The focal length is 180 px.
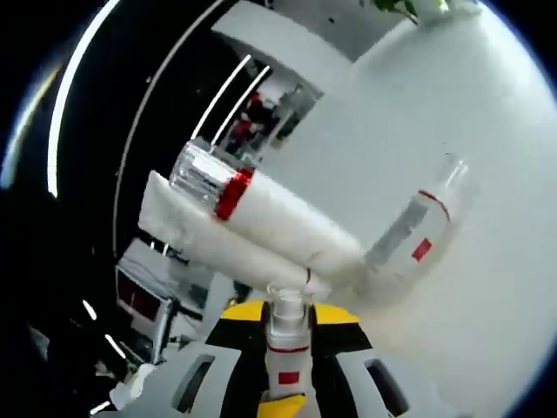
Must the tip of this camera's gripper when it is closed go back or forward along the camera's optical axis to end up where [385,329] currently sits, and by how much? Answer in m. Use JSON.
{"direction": "back", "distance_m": 0.026}

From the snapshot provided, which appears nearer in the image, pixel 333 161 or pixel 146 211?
pixel 146 211

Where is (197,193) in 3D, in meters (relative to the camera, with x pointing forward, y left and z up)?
(0.116, 0.064, 0.017)

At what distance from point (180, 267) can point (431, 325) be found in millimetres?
4094

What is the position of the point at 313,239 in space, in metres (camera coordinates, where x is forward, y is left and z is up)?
(0.130, -0.017, -0.016)

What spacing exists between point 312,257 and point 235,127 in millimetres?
3742

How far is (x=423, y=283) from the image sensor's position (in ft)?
0.321

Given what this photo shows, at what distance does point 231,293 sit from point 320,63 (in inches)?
111.39

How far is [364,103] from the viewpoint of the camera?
322 millimetres

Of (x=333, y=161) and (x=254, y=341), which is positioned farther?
(x=333, y=161)

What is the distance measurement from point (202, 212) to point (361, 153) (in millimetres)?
226

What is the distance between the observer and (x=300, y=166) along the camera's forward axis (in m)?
0.453

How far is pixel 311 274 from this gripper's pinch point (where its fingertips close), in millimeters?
32

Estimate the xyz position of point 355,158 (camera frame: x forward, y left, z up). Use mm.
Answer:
(253, -97, 88)

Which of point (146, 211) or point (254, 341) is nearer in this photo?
point (254, 341)

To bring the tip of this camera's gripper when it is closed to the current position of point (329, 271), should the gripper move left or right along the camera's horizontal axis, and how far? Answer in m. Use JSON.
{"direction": "right", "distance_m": 0.021}

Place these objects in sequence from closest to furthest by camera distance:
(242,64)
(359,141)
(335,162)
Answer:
(359,141) → (335,162) → (242,64)

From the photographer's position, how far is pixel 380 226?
0.158m

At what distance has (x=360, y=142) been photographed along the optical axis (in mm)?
261

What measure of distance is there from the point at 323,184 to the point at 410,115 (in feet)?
0.588

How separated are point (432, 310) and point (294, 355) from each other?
0.094 meters

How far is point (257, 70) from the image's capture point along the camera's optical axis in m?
2.690

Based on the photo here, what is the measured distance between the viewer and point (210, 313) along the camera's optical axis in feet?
1.569

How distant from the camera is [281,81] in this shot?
287.2cm

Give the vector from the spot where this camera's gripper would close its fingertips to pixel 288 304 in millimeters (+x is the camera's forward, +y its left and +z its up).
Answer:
(-26, 12, 4)

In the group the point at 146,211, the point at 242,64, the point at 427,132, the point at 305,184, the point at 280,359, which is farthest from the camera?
the point at 242,64

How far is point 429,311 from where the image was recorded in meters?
0.083
